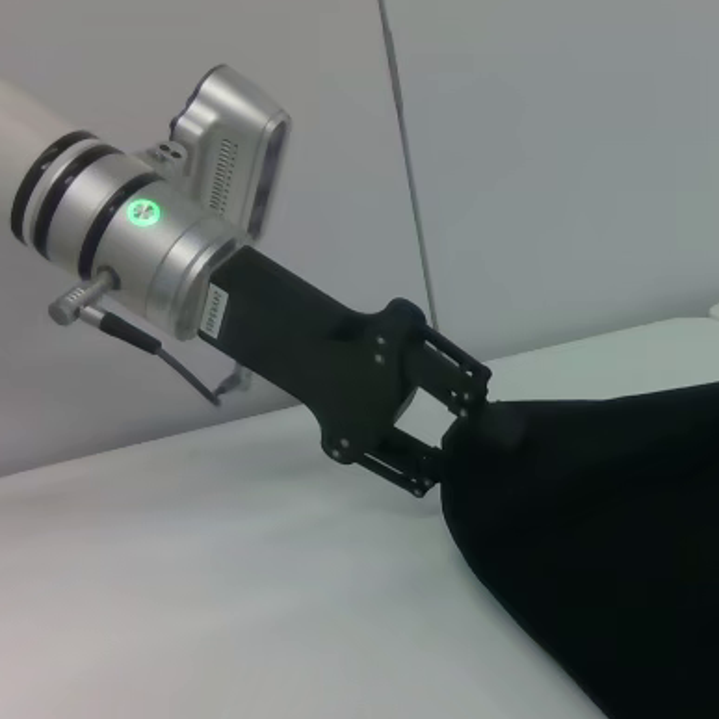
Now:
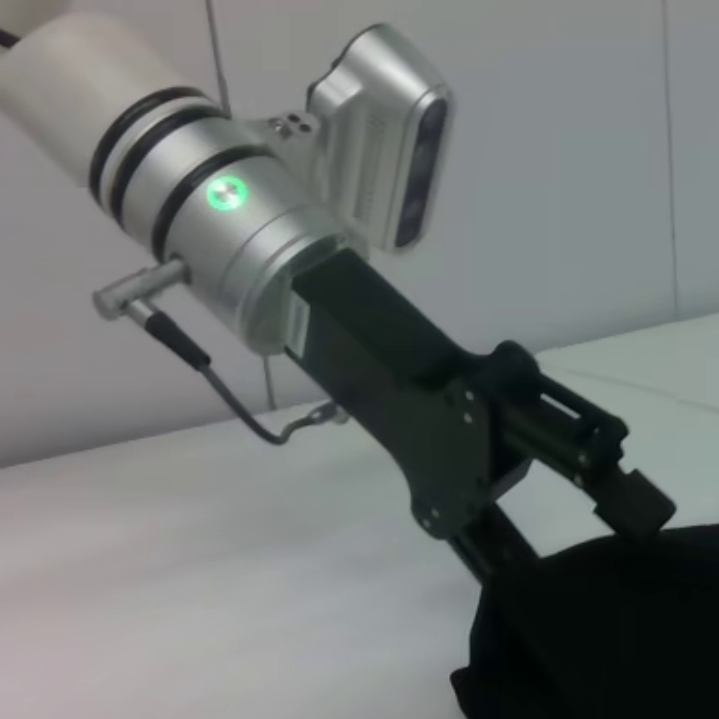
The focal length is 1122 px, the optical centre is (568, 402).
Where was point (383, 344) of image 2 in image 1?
moved
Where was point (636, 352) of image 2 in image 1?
out of view
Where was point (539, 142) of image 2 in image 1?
out of view
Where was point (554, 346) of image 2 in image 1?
out of view
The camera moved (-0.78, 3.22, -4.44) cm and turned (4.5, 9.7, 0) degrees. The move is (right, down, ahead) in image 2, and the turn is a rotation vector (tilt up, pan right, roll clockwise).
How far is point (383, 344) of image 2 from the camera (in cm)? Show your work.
Match in image 1: it moved, so can't triangulate
Depth ~ 39.3 cm
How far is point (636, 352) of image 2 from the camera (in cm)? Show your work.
Match in image 1: out of view, so can't triangulate
Depth ~ 90.0 cm
